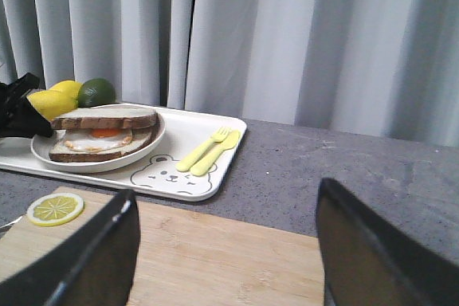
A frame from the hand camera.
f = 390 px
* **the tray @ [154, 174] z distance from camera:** 0.55m
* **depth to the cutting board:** 0.39m
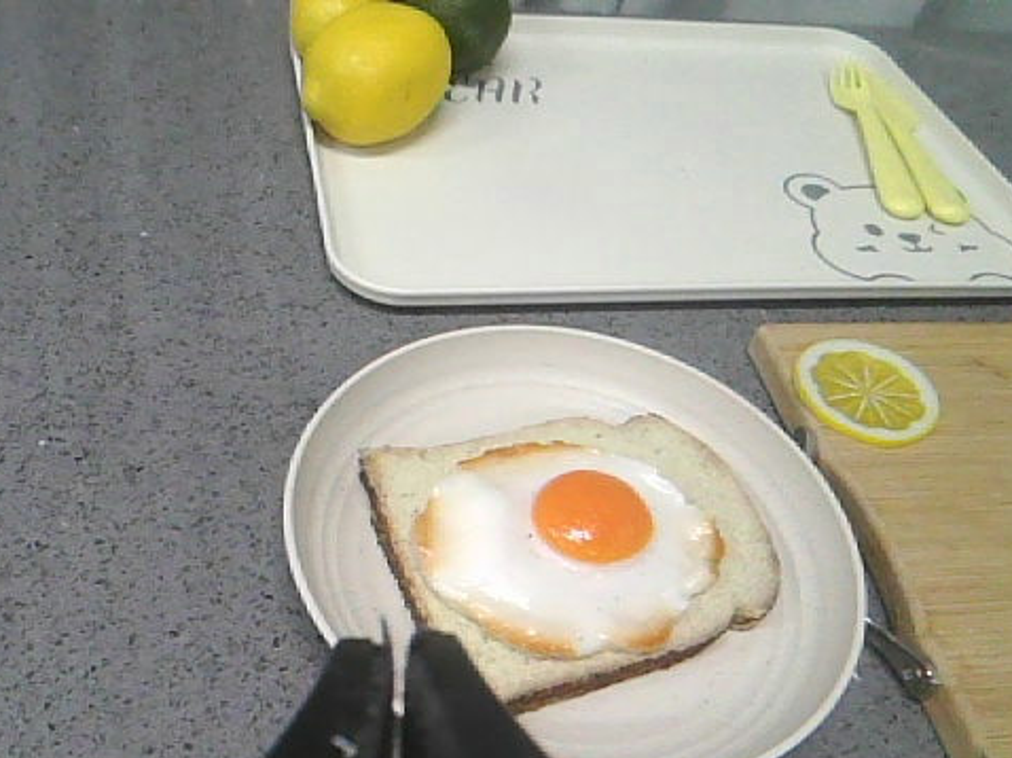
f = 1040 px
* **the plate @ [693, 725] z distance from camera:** 0.33m
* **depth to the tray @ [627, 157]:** 0.56m
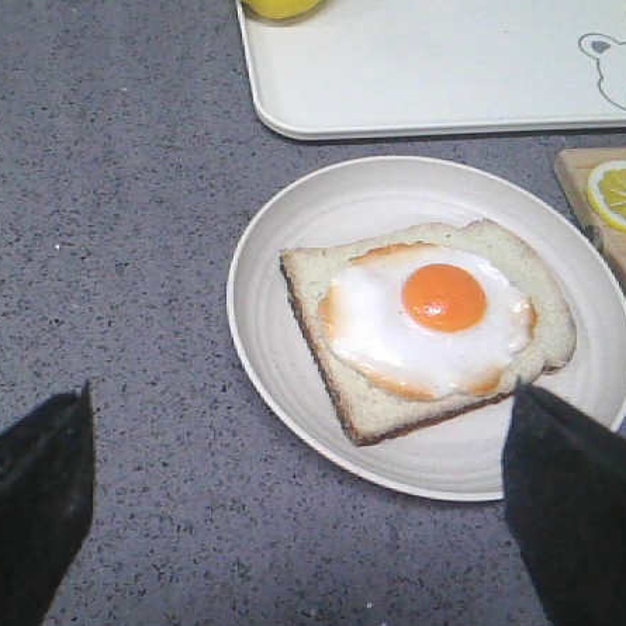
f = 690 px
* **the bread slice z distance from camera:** 0.31m
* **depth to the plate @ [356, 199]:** 0.40m
